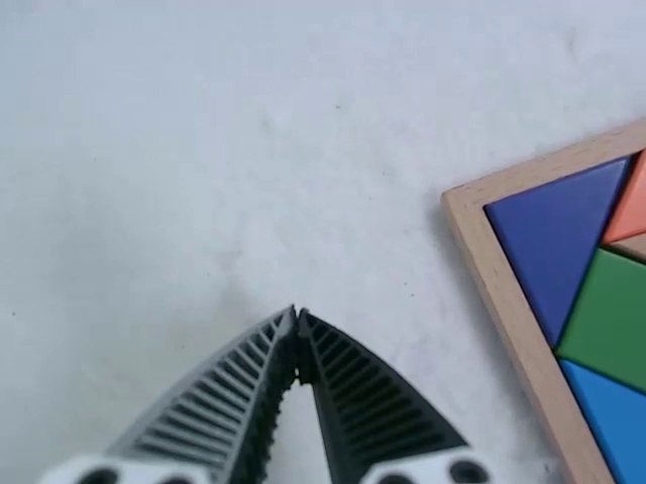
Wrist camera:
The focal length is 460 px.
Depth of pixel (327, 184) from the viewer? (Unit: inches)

I'd estimate 6.3 in.

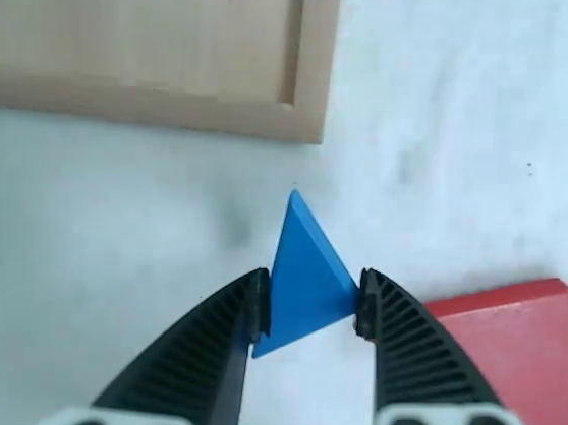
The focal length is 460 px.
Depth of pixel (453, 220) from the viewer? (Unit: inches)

I'd estimate 5.9 in.

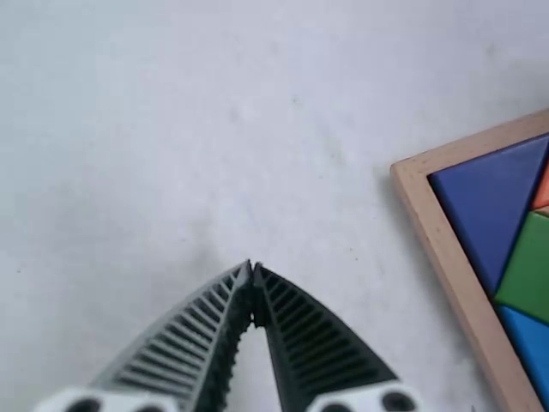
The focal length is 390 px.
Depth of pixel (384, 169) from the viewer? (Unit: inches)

I'd estimate 6.0 in.

